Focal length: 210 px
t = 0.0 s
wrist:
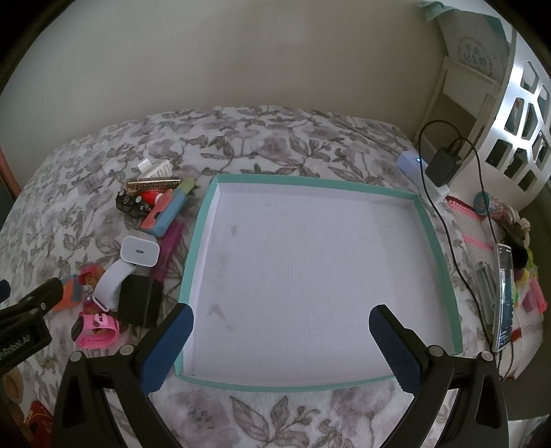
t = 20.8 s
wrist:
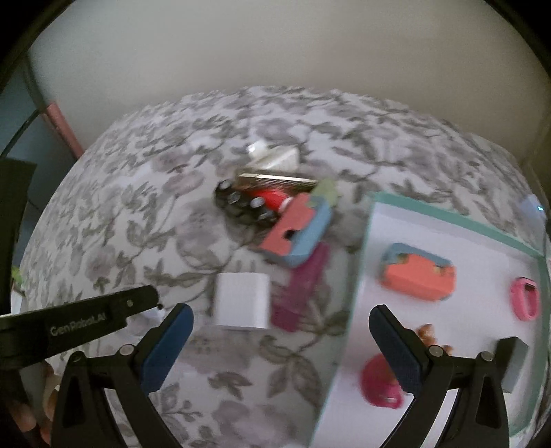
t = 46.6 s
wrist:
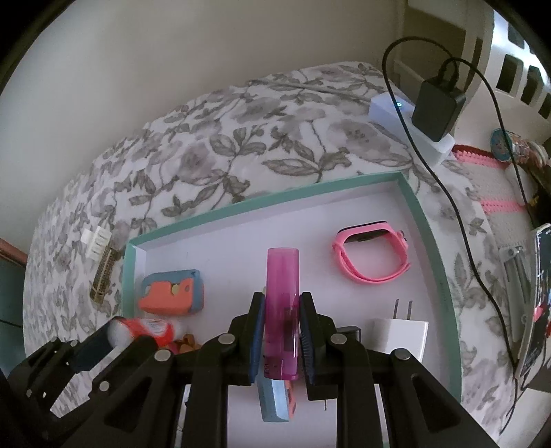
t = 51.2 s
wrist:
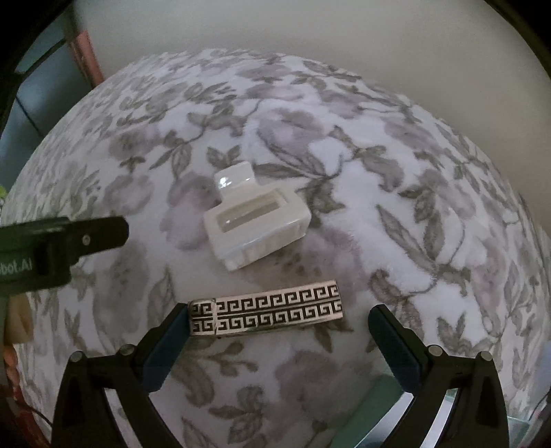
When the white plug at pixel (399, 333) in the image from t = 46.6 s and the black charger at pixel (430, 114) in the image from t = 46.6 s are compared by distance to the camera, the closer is the white plug.
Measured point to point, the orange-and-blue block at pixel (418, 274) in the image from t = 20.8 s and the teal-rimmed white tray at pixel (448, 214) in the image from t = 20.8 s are 3.1 inches apart.
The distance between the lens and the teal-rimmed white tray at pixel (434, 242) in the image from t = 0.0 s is 9.0 inches.
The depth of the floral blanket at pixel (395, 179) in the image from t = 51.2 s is 5.3 inches.
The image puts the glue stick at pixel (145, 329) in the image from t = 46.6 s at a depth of 4.6 inches.
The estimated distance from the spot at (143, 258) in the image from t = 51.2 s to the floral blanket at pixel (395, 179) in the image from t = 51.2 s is 7.5 inches.
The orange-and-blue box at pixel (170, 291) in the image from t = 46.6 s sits 6.8 inches from the camera.
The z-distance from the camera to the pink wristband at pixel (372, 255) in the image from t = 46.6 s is 6.7 inches.
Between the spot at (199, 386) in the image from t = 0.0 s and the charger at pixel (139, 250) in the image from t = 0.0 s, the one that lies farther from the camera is the charger at pixel (139, 250) in the image from t = 0.0 s.
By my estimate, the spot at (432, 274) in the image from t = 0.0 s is 8.8 inches from the camera.
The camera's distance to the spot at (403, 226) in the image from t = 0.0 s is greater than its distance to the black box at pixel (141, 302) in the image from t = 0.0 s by 3.9 inches.
